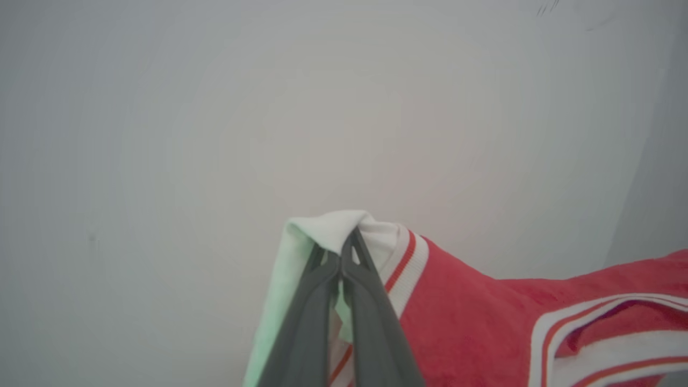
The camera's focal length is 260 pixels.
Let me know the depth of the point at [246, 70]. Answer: 25.9 centimeters
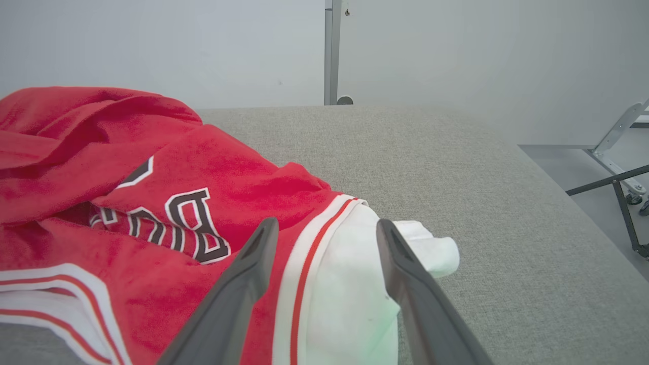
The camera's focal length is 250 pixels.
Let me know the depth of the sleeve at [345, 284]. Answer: 13.0 centimeters
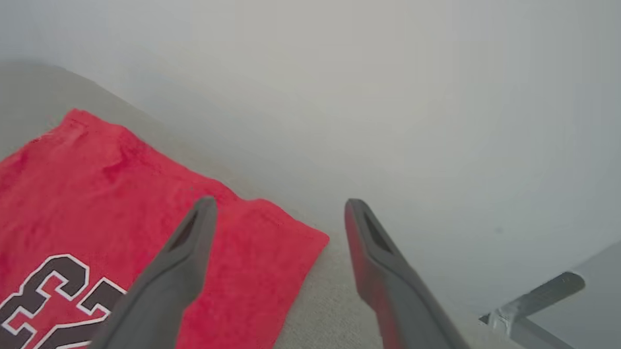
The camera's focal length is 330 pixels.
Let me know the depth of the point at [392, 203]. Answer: 51.9 centimeters
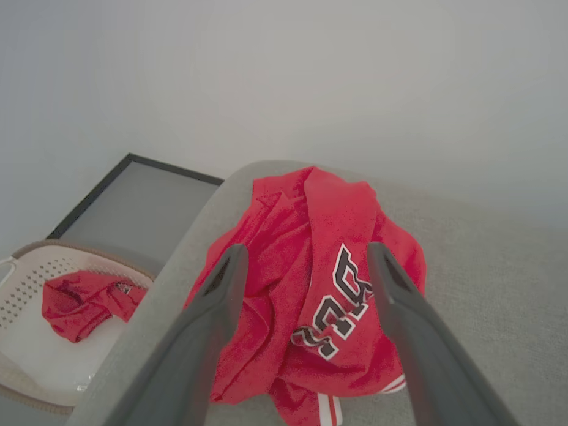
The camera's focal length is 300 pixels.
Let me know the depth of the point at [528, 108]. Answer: 41.2 centimeters
